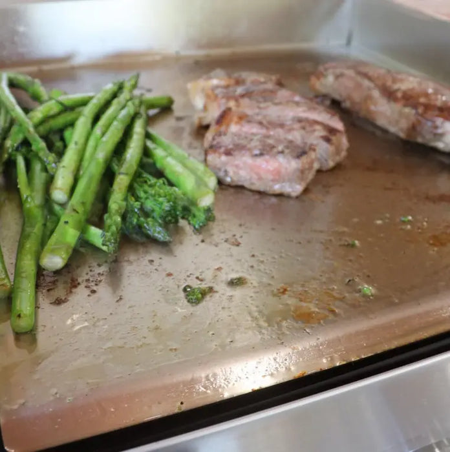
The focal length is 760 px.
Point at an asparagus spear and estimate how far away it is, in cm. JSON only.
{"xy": [28, 242], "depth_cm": 48.4}
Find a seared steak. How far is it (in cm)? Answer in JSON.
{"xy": [265, 132], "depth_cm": 58.6}
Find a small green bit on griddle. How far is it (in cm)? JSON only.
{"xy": [196, 293], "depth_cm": 47.0}
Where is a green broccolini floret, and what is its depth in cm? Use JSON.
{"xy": [159, 209], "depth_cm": 51.8}
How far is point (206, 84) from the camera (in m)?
0.68
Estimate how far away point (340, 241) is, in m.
0.52
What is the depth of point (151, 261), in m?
0.50
